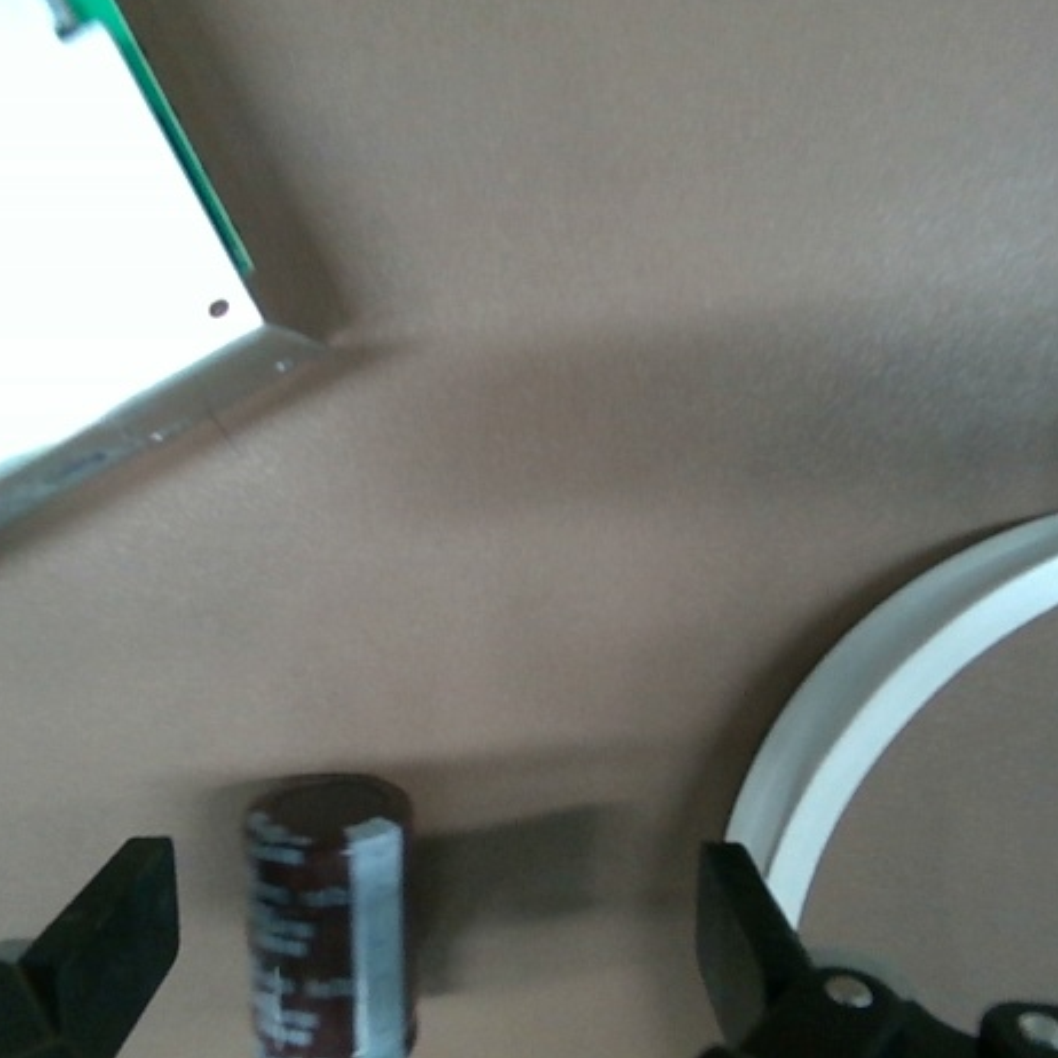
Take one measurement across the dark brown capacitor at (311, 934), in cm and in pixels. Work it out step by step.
True span ≈ 2.6 cm
Endpoints: (249, 935), (407, 933)
Apparent span = √((407 - 249)² + (935 - 933)²) = 158 px
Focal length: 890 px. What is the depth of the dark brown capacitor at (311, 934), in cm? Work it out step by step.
Distance from the camera = focal length × true span / apparent span = 890 × 2.6 / 158 = 14.6 cm
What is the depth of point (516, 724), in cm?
16.8
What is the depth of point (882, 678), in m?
0.143
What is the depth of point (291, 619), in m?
0.166
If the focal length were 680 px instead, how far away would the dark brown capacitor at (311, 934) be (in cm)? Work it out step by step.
Distance from the camera = focal length × true span / apparent span = 680 × 2.6 / 158 = 11.2 cm
